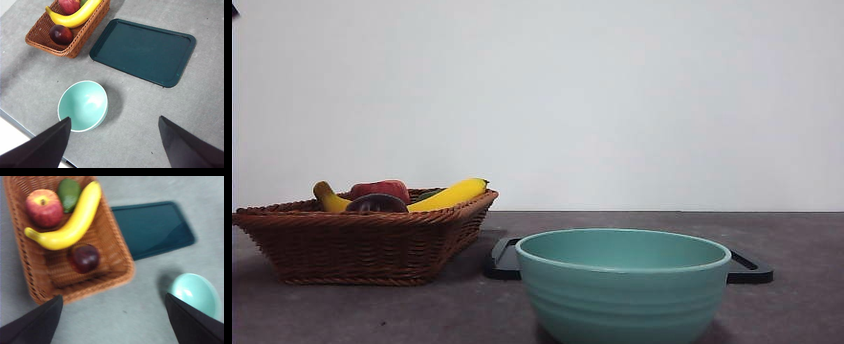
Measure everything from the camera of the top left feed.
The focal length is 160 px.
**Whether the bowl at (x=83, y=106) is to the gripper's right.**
no

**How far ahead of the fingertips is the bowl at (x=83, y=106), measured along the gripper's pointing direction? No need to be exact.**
approx. 25 cm

